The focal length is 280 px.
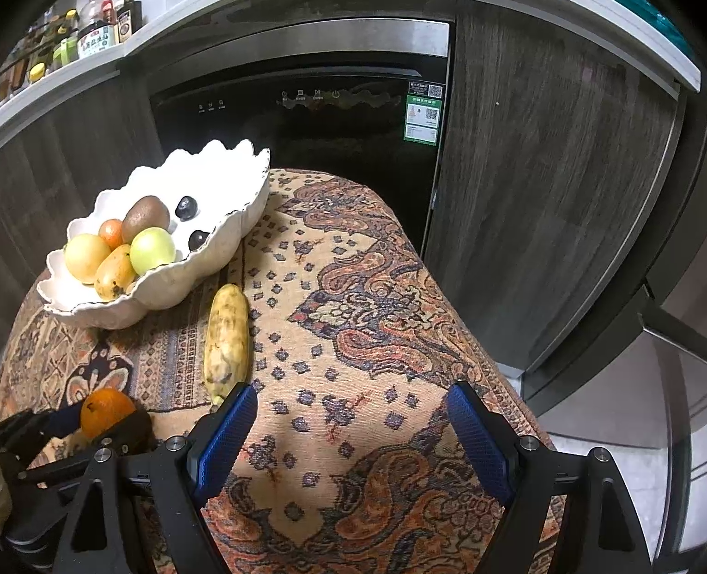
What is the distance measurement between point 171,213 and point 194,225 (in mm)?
59

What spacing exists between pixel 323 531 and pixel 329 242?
227mm

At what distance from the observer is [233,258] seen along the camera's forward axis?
0.829 feet

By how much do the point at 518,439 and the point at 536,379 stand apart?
0.657 metres

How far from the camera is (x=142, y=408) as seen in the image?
15.0cm

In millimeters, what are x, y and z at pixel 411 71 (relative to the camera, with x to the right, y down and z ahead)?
(71, -270, 275)

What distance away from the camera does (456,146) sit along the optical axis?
32.8 cm

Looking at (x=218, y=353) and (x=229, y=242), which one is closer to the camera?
(x=218, y=353)

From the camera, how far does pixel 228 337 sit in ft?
0.542

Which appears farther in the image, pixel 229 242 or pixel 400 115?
pixel 400 115

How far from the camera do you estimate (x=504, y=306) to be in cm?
48.5

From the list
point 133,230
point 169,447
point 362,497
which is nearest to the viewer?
point 169,447

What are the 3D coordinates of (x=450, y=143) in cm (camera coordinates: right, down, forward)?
(12.7, -19.2, 32.8)

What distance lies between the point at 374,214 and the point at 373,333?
145 mm

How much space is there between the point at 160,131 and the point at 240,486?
0.685 metres

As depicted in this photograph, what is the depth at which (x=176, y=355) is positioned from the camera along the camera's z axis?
18.2 centimetres

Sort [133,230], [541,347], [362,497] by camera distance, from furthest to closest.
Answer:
1. [541,347]
2. [133,230]
3. [362,497]

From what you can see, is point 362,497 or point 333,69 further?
point 333,69

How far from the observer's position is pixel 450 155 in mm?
341

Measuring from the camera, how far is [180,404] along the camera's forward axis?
15.5 cm

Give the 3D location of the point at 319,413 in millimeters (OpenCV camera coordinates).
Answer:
(-20, 73, 154)

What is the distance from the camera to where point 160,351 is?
184 mm

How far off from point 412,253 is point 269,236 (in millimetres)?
140
